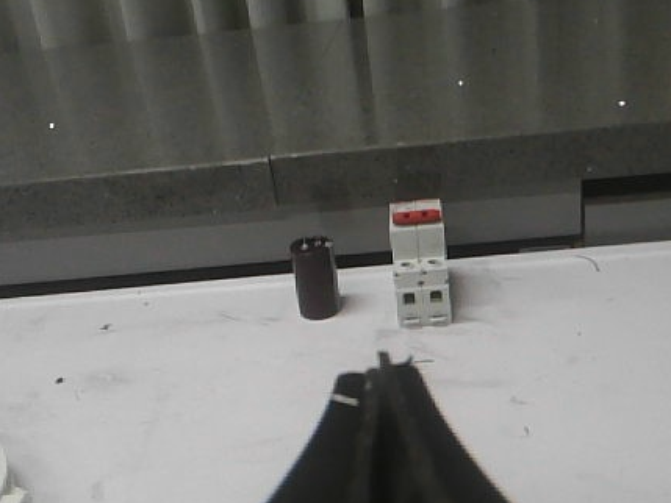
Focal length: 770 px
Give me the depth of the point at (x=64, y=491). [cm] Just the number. 41.7
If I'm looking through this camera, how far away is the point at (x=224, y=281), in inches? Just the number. 23.9
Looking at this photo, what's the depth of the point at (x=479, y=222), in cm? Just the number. 58.1
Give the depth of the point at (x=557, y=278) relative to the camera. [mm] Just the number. 538
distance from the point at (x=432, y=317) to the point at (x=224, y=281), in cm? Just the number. 18.4
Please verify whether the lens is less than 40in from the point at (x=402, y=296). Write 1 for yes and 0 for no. 1
